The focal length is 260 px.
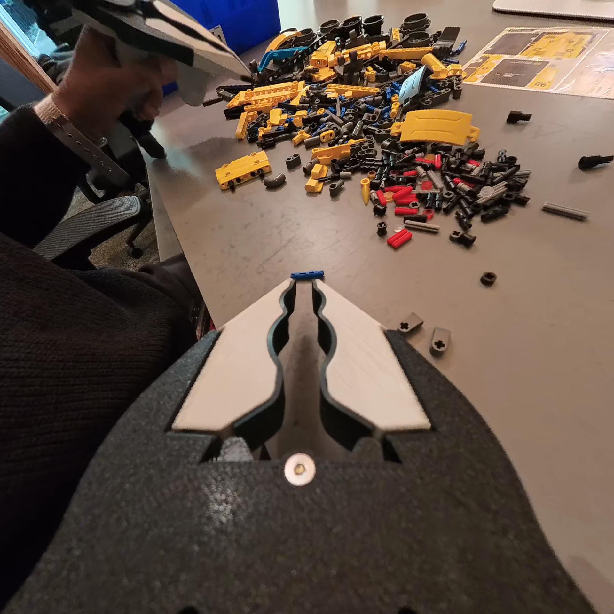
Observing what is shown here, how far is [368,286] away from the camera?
0.172m

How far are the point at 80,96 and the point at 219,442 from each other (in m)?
0.383

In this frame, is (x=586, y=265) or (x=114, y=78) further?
(x=114, y=78)

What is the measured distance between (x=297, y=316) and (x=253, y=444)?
0.351ft

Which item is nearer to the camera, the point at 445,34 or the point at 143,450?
the point at 143,450

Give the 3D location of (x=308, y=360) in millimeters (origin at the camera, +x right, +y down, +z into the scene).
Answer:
(1, 32, 155)

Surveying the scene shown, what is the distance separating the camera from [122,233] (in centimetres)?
160.4

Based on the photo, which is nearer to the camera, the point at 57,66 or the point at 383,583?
the point at 383,583

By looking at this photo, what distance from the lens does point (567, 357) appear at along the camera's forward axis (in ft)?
0.417

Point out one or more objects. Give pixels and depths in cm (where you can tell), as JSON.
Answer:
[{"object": "small blue pin", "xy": [308, 276]}, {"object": "office chair", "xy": [92, 222], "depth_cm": 41.4}, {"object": "bare grey table", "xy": [266, 232], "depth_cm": 22.1}]

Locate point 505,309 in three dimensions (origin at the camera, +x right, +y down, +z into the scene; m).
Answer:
(0.112, 0.001, 0.145)

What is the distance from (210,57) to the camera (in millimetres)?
259

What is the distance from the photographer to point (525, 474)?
0.109m

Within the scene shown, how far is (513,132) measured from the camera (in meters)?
0.216

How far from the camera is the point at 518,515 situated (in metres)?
0.049

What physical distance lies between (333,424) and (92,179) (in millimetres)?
1337

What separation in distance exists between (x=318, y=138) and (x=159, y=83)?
18.1cm

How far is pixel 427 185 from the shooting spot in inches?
7.93
